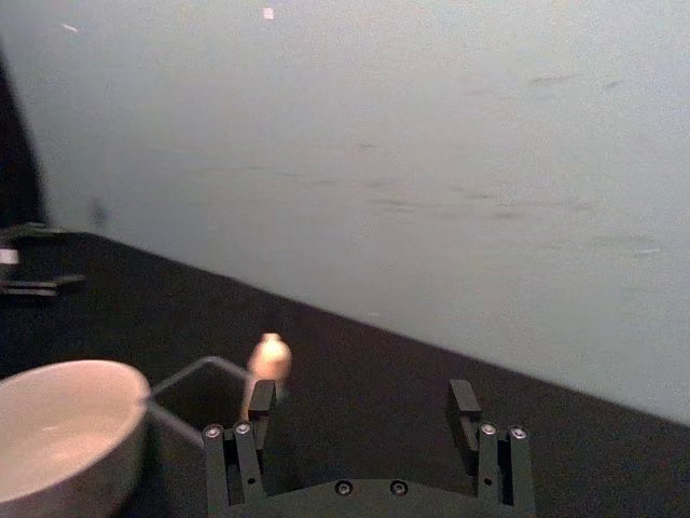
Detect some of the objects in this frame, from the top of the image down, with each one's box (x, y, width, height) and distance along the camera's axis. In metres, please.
beige bottle: [240, 333, 51, 87], 0.209 m
white bowl: [0, 360, 150, 158], 0.340 m

